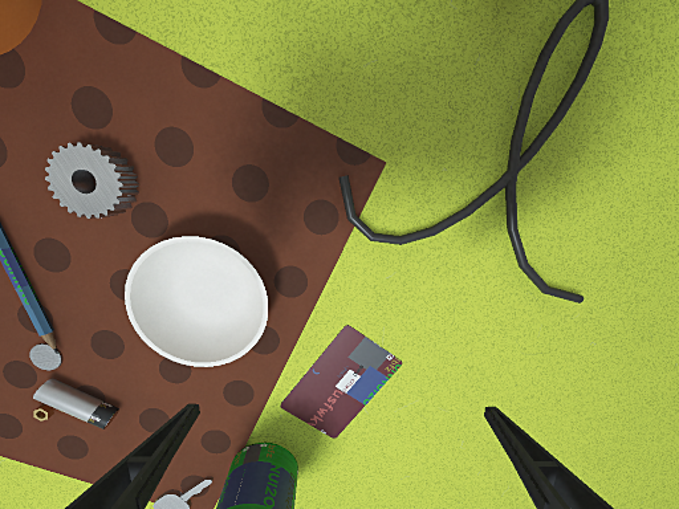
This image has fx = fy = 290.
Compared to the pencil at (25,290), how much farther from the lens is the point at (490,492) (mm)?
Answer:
65 millimeters.
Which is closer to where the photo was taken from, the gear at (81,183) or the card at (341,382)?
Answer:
The gear.
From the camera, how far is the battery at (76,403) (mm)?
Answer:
201 millimeters.
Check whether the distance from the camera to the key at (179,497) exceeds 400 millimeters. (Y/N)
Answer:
N.
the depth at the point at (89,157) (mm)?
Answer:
160 millimeters.
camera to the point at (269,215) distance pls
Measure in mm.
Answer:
186 millimeters.
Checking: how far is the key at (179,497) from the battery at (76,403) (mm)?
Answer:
113 millimeters.
